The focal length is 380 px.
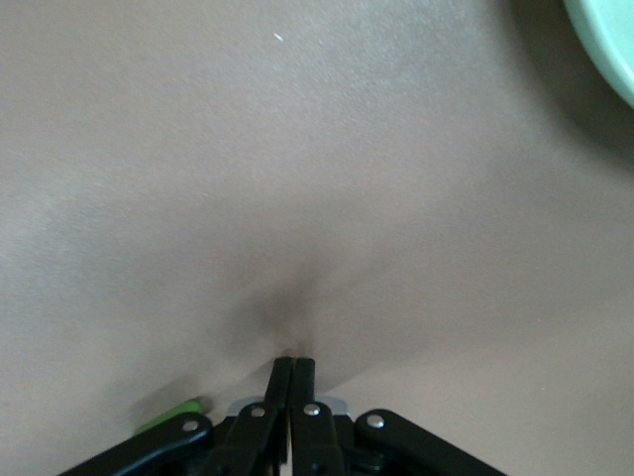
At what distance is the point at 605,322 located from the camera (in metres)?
0.169

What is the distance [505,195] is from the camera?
0.498 feet

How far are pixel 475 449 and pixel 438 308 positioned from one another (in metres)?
0.075

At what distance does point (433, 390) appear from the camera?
168 millimetres

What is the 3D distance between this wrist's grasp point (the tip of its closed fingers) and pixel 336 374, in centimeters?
1.8

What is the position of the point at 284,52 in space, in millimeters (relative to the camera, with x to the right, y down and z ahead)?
(-12, -66, 134)

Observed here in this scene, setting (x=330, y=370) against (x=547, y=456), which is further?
(x=547, y=456)

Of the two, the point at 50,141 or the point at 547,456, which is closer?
the point at 50,141

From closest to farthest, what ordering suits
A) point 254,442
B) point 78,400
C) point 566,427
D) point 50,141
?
point 254,442 < point 50,141 < point 78,400 < point 566,427

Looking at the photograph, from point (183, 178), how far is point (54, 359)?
90 mm

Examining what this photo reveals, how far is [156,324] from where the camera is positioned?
0.494 ft

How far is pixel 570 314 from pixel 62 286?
209 millimetres

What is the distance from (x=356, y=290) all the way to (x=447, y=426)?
0.080 metres

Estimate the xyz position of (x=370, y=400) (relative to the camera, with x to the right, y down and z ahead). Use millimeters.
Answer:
(22, 70, 166)

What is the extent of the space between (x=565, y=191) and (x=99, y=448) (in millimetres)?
220

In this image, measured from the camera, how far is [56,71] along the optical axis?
129 millimetres

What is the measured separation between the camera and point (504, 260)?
0.158 meters

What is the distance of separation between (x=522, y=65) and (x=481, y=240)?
6.7cm

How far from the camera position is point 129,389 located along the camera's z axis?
15.6cm

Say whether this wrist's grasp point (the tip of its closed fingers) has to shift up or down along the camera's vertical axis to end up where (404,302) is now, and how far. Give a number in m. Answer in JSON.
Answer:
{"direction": "up", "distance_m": 0.034}

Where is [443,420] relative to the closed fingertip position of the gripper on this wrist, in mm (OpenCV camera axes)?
(67, 22, 8)

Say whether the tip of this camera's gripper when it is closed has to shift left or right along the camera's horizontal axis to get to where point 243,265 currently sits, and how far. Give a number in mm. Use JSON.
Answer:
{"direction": "left", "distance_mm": 19}

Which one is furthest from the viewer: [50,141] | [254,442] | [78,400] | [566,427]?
[566,427]

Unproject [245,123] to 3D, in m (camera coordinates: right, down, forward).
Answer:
(-0.027, -0.042, 0.138)

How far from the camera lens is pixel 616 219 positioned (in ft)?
0.518

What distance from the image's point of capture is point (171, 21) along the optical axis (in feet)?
0.422
